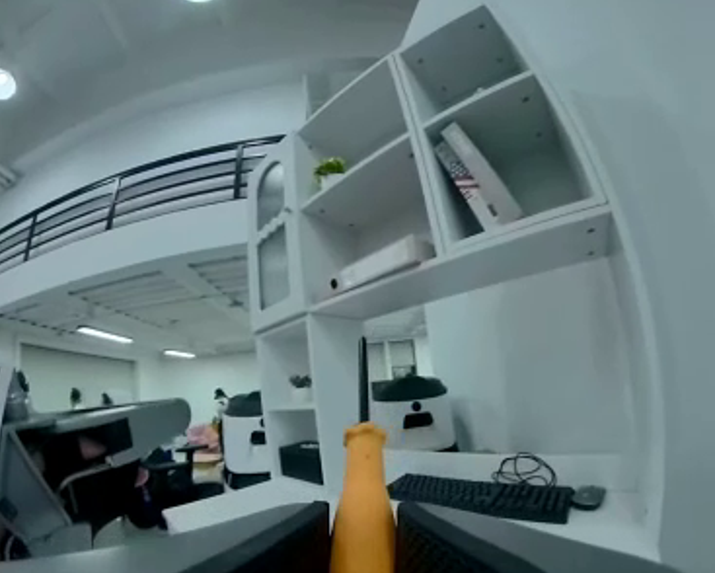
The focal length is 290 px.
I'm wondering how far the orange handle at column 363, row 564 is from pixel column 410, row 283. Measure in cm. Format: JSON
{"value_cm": 59.8}
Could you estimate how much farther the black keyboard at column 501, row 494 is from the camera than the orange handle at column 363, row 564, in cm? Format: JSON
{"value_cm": 40.5}
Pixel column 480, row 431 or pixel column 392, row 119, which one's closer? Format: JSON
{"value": "pixel column 392, row 119"}
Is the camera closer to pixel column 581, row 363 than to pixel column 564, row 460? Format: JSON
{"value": false}
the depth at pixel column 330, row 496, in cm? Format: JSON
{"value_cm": 64.2}
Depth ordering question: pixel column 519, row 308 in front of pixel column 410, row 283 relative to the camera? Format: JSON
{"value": false}
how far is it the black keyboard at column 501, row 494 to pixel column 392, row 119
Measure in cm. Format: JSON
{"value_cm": 114.8}
